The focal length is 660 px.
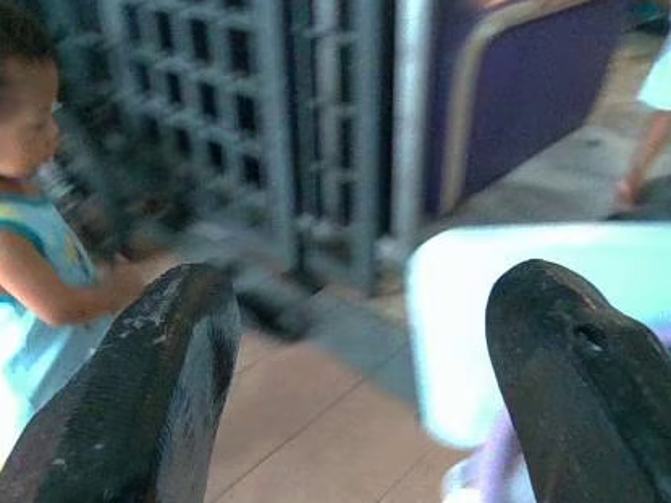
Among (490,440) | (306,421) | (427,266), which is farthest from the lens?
(306,421)

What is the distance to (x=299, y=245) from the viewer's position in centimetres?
134.7

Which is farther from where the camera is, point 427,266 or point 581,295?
point 427,266

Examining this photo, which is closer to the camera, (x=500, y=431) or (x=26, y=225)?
(x=500, y=431)

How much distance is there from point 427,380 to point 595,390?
44.0 cm

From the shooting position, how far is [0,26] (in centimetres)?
62.2

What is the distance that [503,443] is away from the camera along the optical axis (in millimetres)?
375

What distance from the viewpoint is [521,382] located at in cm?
9.3

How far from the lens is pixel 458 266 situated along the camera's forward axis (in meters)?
0.451

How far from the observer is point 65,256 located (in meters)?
0.761

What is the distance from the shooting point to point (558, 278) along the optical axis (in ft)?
0.301

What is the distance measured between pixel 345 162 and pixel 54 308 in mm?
651

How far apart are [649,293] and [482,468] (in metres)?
0.182

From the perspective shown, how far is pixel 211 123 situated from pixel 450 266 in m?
1.025

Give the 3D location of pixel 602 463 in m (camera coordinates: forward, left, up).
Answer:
(0.068, -0.027, -0.022)

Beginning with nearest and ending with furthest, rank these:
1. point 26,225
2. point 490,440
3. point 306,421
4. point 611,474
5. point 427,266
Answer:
point 611,474 → point 490,440 → point 427,266 → point 26,225 → point 306,421

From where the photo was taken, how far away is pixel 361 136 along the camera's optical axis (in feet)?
3.662

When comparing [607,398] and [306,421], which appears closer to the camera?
[607,398]

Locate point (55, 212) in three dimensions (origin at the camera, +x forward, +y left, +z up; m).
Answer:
(0.773, 0.334, 0.046)

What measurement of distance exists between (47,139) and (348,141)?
1.981 ft

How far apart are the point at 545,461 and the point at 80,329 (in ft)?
2.531

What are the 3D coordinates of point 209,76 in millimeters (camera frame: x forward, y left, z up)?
(1319, 255, 351)

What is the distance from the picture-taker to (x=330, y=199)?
1.315 m
